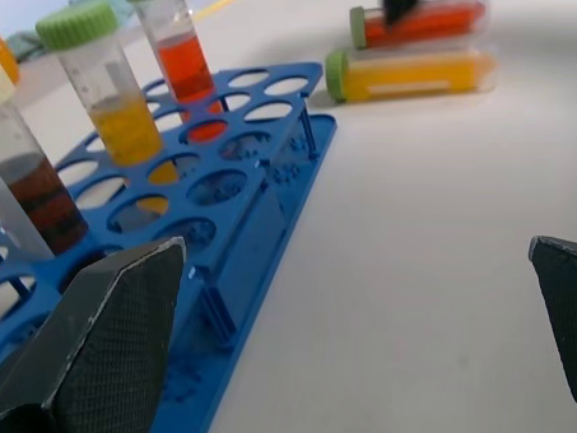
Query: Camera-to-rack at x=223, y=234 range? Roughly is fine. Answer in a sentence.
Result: Looking through the camera, the rack at x=223, y=234 is about 19 centimetres away.
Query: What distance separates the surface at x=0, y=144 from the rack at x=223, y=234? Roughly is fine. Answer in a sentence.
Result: The Euclidean distance from the surface at x=0, y=144 to the rack at x=223, y=234 measures 9 centimetres.
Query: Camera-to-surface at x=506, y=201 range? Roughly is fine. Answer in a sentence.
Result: The surface at x=506, y=201 is at a depth of 23 centimetres.
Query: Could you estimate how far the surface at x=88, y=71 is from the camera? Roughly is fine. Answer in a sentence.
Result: The distance between the lens and the surface at x=88, y=71 is 23 centimetres.
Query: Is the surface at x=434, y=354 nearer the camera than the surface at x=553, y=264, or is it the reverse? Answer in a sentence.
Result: When the surface at x=434, y=354 and the surface at x=553, y=264 are compared by distance to the camera, the closer is the surface at x=553, y=264.
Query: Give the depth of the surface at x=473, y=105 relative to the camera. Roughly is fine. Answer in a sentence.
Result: The surface at x=473, y=105 appears at a camera distance of 32 centimetres.
